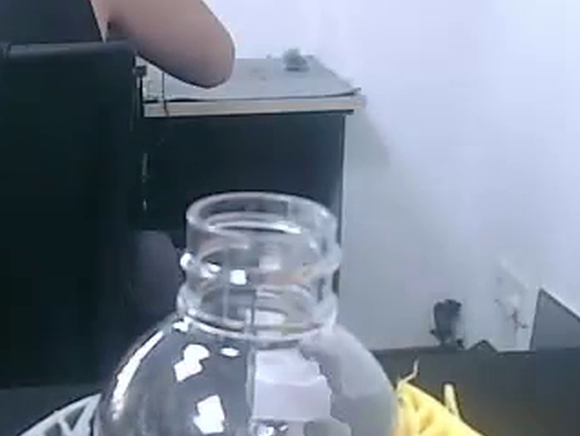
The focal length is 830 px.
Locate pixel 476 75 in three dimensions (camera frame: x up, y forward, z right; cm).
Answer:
(27.8, 169.0, 36.6)

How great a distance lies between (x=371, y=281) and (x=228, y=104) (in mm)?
506

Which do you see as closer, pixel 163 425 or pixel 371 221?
pixel 163 425

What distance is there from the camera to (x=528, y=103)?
4.996ft

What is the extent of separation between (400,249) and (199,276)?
1.722 m

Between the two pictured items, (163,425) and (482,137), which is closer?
(163,425)

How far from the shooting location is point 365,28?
1.752 m

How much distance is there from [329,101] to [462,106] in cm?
26.7

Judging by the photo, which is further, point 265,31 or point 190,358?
point 265,31

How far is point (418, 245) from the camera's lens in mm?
1798

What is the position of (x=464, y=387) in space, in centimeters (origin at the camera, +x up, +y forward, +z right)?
(-10.2, 50.4, 10.5)

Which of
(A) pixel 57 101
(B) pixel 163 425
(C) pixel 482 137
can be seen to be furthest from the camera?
(C) pixel 482 137

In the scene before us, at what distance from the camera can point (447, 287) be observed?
1.801 metres

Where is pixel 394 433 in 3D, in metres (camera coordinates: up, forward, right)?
(-0.028, 0.109, 0.014)

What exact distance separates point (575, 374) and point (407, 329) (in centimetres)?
133.4

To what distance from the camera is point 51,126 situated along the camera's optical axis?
0.665 m

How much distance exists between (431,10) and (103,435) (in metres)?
1.670

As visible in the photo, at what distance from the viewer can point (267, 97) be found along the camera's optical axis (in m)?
1.670

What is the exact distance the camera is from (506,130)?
1.603 metres

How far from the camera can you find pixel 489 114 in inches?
65.35

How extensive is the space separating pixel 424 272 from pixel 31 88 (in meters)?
1.277

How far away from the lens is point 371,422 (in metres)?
0.107

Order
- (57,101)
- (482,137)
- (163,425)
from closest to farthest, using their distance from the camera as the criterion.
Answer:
(163,425)
(57,101)
(482,137)
